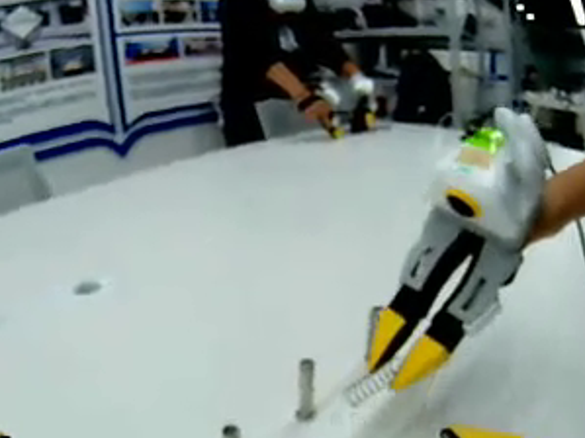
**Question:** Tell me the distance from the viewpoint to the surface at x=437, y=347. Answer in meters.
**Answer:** About 0.261 m

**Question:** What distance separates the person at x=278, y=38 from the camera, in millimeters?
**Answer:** About 1459 mm

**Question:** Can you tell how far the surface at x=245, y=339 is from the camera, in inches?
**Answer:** About 16.4 in

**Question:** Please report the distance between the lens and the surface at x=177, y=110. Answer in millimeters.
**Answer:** About 2483 mm

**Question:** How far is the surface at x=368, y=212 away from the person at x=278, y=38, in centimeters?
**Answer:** About 97.8 cm

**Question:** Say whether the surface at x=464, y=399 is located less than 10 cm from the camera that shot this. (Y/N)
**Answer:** N

